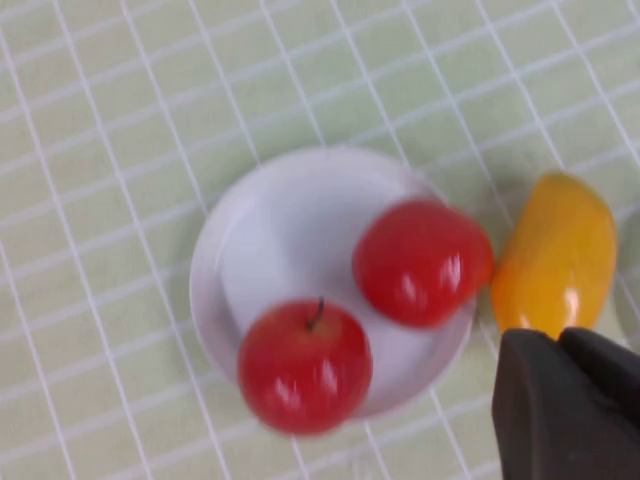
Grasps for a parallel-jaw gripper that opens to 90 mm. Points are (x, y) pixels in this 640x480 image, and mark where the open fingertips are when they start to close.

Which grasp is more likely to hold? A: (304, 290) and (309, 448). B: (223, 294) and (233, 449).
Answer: A

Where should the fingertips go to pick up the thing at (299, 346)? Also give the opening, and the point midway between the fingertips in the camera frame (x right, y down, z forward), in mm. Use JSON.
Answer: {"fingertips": [[302, 290], [307, 448]], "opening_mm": 90, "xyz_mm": [-6, 70, 353]}

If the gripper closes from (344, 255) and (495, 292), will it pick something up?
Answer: Yes

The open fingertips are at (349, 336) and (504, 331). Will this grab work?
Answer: No

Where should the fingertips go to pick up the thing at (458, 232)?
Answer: [[351, 233], [491, 298]]

